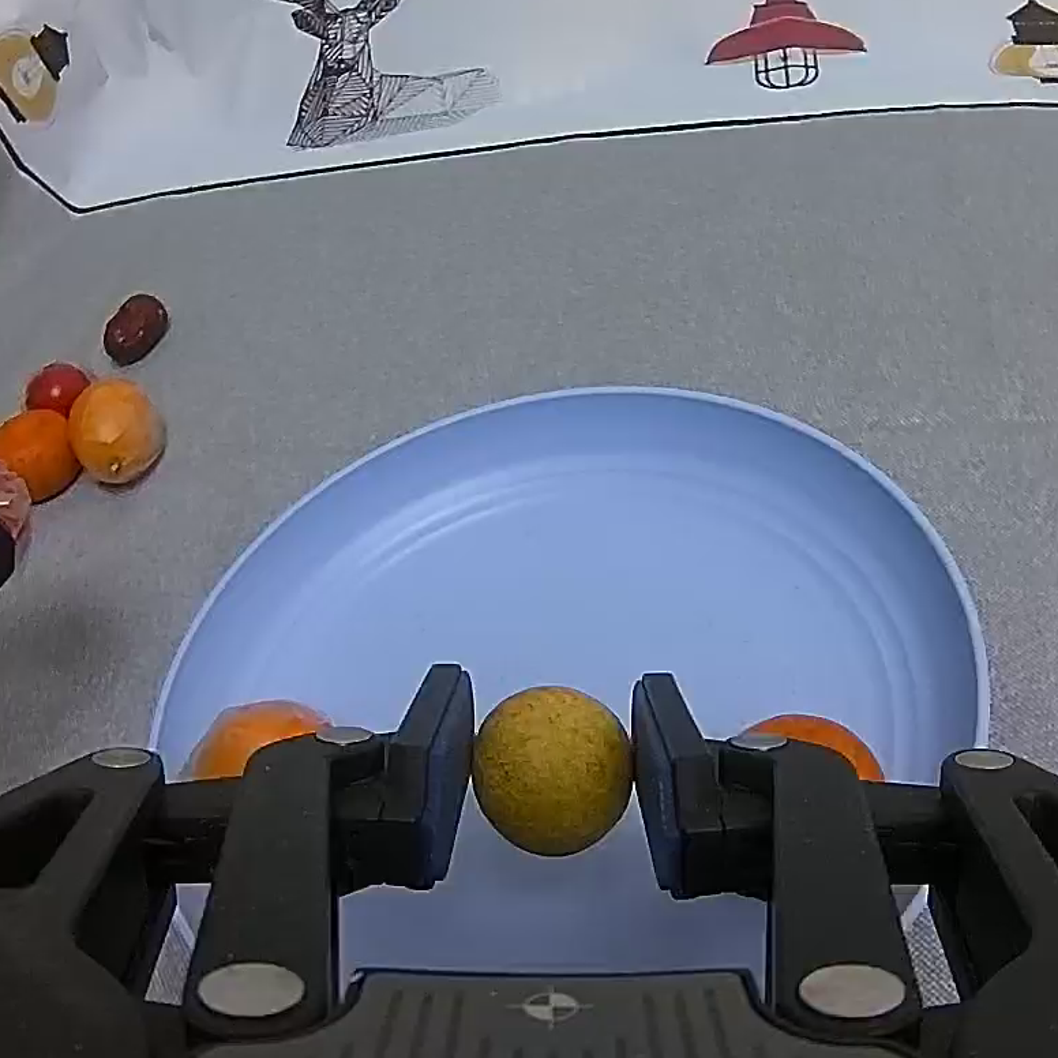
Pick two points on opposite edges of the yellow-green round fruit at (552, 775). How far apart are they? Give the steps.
Physical size ~ 2.4 cm
Edges: (552, 687), (552, 855)
Apparent size = 855 - 687 = 168 px
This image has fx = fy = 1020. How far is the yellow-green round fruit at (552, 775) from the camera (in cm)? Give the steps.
Depth = focal length * physical size / apparent size = 1020 * 2.4 / 168 = 14.6 cm
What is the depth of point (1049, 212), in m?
0.366
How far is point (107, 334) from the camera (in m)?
0.418
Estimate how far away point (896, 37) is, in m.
0.477
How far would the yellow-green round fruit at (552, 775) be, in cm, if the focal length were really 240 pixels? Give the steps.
Depth = focal length * physical size / apparent size = 240 * 2.4 / 168 = 3.4 cm
